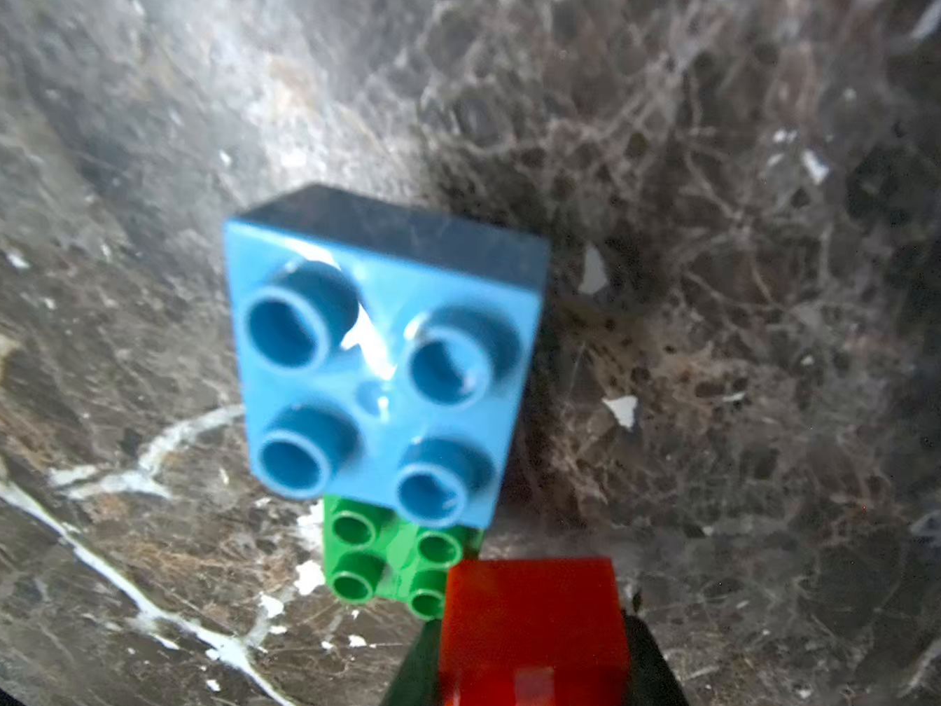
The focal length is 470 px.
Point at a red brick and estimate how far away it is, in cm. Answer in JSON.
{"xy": [532, 613], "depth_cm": 8.2}
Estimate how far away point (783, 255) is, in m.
0.08
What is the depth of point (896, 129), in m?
0.07
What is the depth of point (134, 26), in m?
0.07
